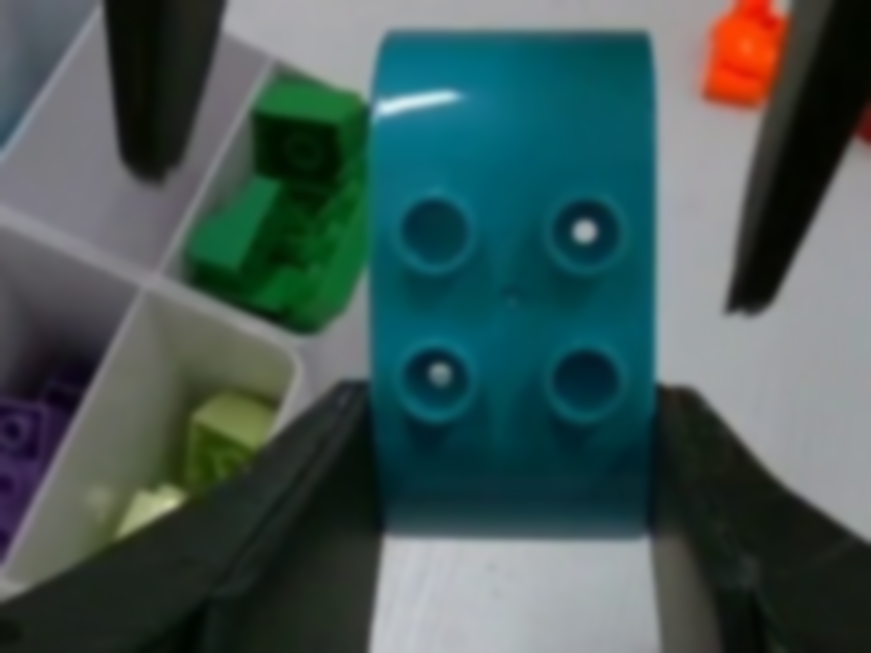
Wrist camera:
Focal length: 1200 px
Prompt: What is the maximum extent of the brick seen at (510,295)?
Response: Maybe 5.9 cm.

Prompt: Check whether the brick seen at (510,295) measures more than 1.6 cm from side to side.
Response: Yes

